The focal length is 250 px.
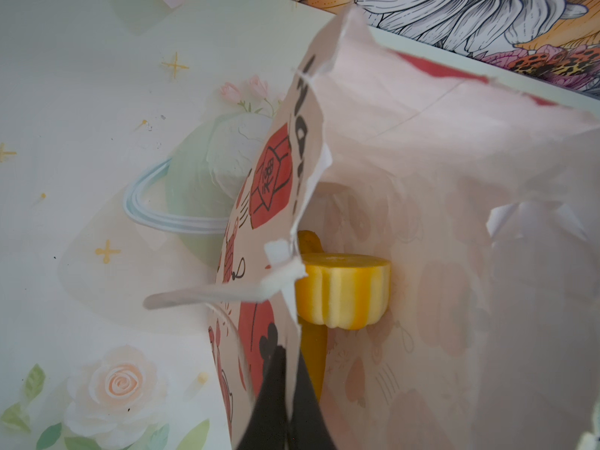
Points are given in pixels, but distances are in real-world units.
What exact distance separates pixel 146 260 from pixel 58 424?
0.171 meters

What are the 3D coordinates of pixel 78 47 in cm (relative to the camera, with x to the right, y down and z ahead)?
(-24.5, -18.4, 26.3)

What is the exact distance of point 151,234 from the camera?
0.918ft

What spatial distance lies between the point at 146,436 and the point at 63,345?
4.99 inches

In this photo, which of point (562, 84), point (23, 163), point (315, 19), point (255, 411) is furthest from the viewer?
point (562, 84)

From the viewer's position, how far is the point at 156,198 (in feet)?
0.925

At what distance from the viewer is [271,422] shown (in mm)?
63

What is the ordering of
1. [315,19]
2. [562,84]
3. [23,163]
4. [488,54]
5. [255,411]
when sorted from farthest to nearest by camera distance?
[562,84]
[488,54]
[315,19]
[23,163]
[255,411]

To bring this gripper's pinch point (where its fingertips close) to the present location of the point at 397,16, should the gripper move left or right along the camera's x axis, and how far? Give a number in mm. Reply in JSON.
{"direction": "right", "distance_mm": 147}

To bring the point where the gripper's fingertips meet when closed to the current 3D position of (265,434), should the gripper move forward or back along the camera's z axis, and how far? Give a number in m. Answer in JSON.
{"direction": "back", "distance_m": 0.037}

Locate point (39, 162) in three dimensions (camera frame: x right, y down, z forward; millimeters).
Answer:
(-273, -61, 250)

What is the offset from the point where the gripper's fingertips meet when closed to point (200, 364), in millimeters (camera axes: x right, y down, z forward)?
(-113, 103, 196)

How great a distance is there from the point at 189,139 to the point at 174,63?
0.286 feet

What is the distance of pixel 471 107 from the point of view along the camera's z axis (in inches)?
3.73

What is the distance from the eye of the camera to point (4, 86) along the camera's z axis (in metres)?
0.242

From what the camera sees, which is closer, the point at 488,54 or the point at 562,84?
the point at 488,54

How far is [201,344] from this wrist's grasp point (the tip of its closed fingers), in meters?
0.241

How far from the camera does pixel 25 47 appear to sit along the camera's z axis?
24.8cm

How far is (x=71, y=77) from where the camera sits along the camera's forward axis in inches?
10.23

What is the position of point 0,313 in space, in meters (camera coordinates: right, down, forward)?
(-0.296, 0.082, 0.237)

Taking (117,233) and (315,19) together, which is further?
(315,19)

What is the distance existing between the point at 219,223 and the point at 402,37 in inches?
15.28

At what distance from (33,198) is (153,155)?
0.404ft

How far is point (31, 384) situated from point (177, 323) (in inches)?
5.60

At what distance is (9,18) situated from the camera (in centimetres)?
24.4

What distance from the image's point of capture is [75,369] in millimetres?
255
